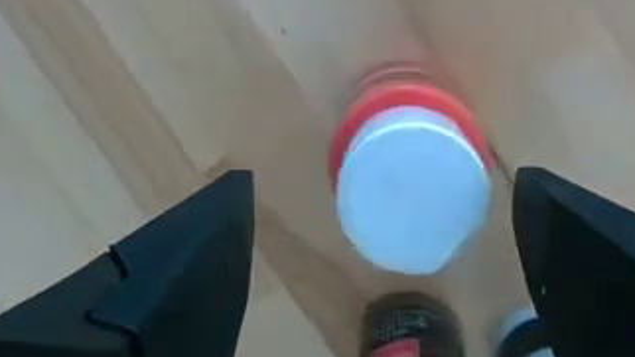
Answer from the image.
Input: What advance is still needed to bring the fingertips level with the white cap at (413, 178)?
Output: 0.006 metres
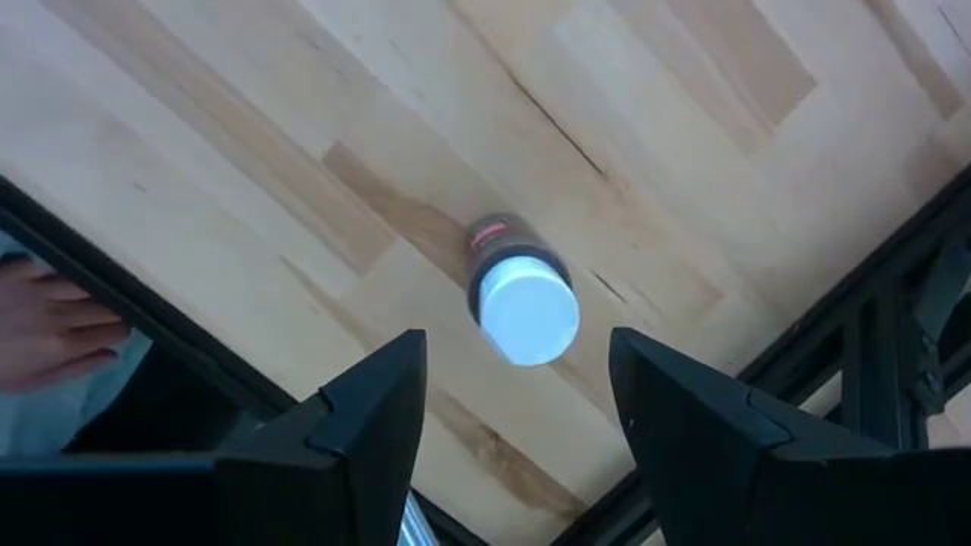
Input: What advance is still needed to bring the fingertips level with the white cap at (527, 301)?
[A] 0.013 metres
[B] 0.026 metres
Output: [B]
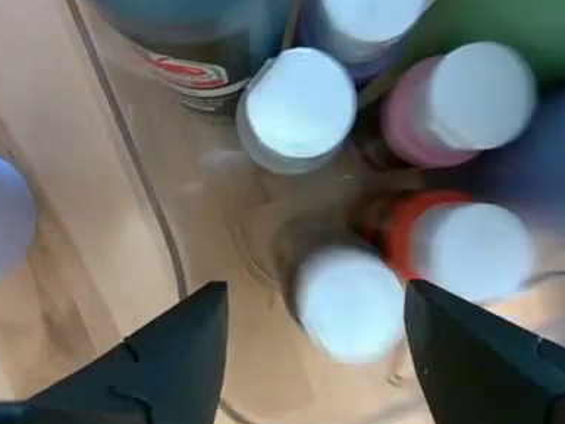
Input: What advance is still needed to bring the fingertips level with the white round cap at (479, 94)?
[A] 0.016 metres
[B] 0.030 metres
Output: [B]
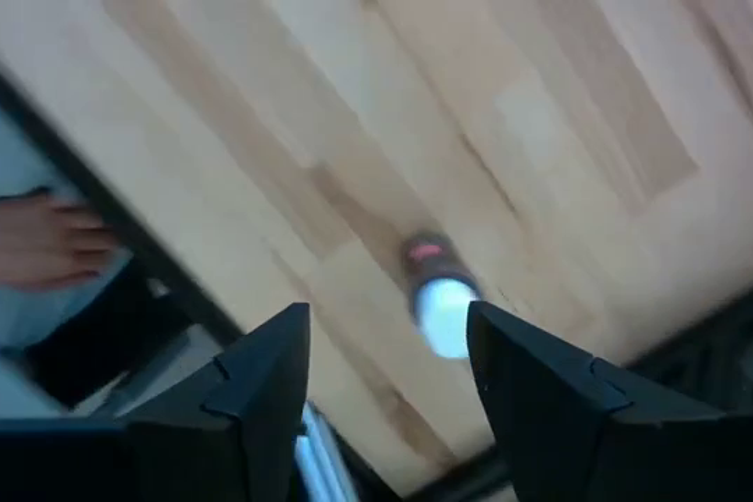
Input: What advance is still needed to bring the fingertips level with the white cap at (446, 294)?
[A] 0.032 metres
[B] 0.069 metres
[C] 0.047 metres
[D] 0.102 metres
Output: [B]
